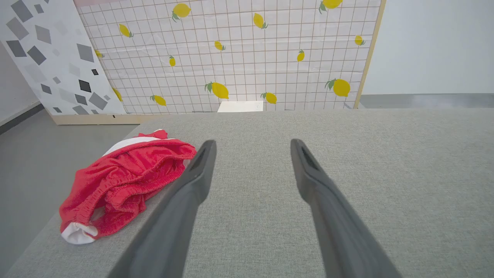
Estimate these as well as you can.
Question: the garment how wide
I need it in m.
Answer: roughly 0.091 metres

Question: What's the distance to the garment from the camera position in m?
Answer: roughly 0.264 metres

